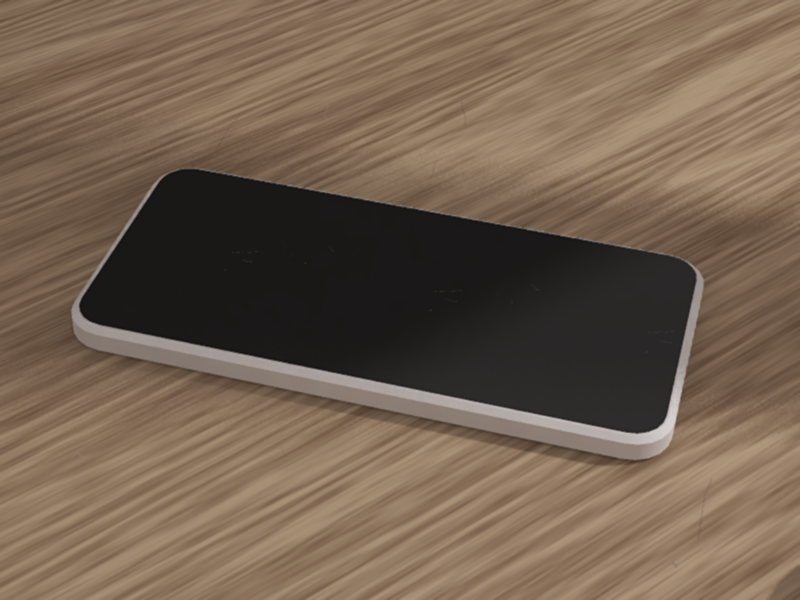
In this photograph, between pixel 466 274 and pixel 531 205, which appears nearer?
pixel 466 274

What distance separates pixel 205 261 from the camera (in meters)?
0.432

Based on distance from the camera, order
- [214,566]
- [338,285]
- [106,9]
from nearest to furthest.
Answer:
[214,566] < [338,285] < [106,9]

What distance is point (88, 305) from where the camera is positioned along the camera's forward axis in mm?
417

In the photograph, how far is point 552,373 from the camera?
402mm

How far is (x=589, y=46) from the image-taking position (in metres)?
0.535

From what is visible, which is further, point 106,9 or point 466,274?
point 106,9

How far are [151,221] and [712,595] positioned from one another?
17.9 centimetres

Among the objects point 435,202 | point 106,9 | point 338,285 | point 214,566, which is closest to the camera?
point 214,566

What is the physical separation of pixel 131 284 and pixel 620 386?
0.126 meters

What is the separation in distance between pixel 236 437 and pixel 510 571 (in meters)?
0.074

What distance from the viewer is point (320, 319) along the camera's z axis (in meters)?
0.415

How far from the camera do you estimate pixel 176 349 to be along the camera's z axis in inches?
16.03

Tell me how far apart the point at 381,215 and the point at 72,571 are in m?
0.137

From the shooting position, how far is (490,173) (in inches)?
18.88

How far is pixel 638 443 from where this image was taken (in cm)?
38.6

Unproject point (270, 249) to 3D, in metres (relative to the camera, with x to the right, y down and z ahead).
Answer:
(-0.034, -0.013, 0.436)

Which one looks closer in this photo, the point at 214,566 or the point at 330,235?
the point at 214,566

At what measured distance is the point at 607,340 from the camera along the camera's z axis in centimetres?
41.2

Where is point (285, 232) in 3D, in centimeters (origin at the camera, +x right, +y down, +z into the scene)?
(-3.0, -1.8, 44.2)

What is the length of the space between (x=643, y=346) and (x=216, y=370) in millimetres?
105

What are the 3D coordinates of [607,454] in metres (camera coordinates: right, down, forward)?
(0.048, 0.036, 0.390)

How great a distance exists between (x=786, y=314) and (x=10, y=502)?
0.201 meters
